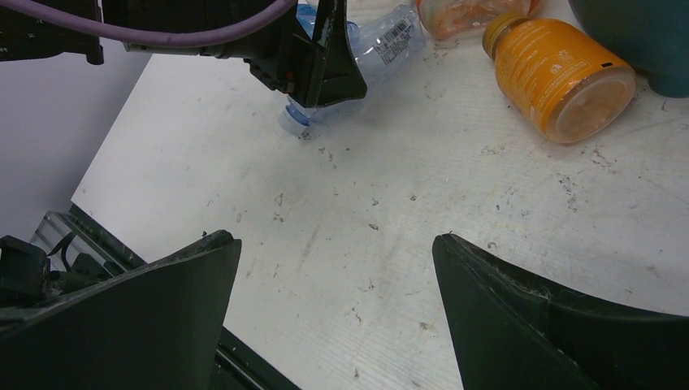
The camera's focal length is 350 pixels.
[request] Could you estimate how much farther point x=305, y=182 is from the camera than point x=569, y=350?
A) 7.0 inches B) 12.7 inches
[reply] B
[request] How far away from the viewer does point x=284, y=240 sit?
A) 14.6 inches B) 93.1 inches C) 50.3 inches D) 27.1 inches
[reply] A
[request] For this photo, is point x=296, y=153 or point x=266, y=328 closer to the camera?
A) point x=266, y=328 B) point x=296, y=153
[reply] A
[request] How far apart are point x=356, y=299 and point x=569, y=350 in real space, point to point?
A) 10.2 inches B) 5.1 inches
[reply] A
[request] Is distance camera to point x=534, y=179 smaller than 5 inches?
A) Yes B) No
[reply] B
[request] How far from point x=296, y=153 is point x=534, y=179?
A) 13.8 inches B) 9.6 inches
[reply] B
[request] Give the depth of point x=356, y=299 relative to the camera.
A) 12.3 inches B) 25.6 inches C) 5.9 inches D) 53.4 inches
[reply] A
